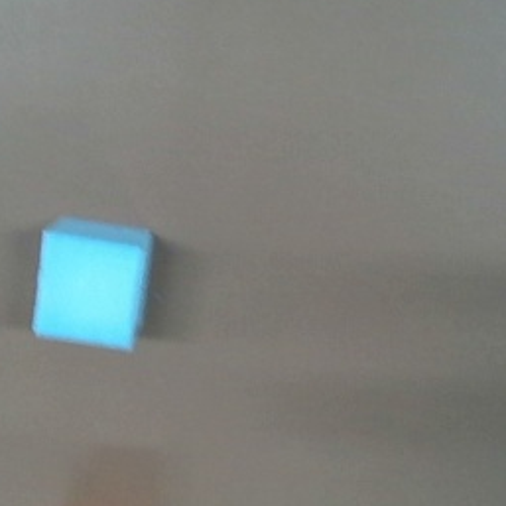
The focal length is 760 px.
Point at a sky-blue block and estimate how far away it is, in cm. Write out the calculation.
Location: (93, 264)
Edge pixels: (38, 274), (147, 291)
Apparent span = sqrt((147 - 38)^2 + (291 - 274)^2) = 110 px
Physical span ≈ 6.5 cm
Depth = focal length * physical span / apparent span = 760 * 6.5 / 110 = 44.9 cm
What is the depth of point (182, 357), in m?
0.51
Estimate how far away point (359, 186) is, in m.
0.48
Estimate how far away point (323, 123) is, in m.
0.47
